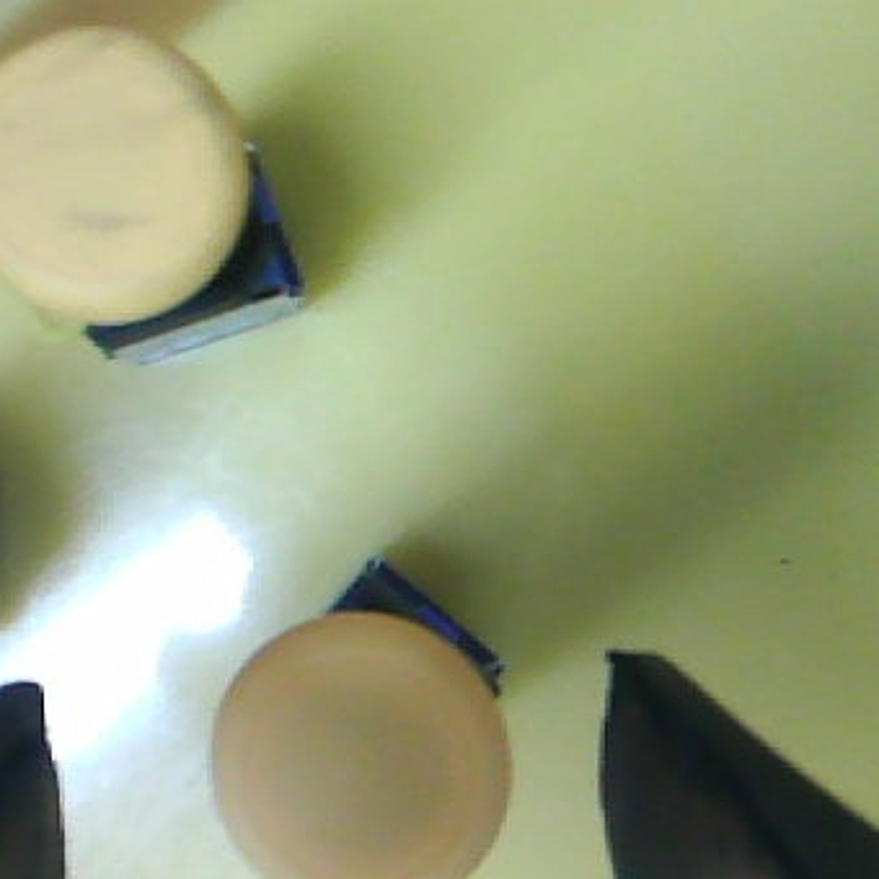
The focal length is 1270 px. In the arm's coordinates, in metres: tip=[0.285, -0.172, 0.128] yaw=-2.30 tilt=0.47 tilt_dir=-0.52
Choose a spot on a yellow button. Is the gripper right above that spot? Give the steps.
Yellow button: at (363, 745)
Going straight down, the gripper lands at: (382, 710)
Error right in the picture ≈ -0.002 m
Error up in the picture ≈ -0.005 m
Picture right, in the arm's axes = (cos(yaw), sin(yaw)) = (cos(-2.30), sin(-2.30)) = (-0.666, -0.746)
Picture up, in the arm's axes = (-sin(yaw), cos(yaw)) = (0.746, -0.666)
Move = error right × picture right + error up × picture up = -0.002 × (-0.666, -0.746) + (-0.005) × (0.746, -0.666) = (-0.002, 0.005) m
New position = tip + move = (0.285, -0.172) + (-0.002, 0.005) = (0.283, -0.167) m
Distance to move = √((-0.002)² + 0.005²) = 0.005 m
Lined up (within 0.02 m)? 0.005 < 0.02, so yes
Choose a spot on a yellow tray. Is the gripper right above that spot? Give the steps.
Yellow tray: at (707, 164)
Going straight down, the gripper lands at: (382, 710)
Error right in the picture ≈ 0.056 m
Error up in the picture ≈ 0.088 m
Picture right, in the arm's axes = (cos(yaw), sin(yaw)) = (cos(-2.30), sin(-2.30)) = (-0.666, -0.746)
Picture up, in the arm's axes = (-sin(yaw), cos(yaw)) = (0.746, -0.666)
Move = error right × picture right + error up × picture up = 0.056 × (-0.666, -0.746) + 0.088 × (0.746, -0.666) = (0.028, -0.100) m
New position = tip + move = (0.285, -0.172) + (0.028, -0.100) = (0.313, -0.272) m
Distance to move = √(0.028² + (-0.100)²) = 0.104 m
Lined up (within 0.02 m)? 0.104 ≥ 0.02, so no
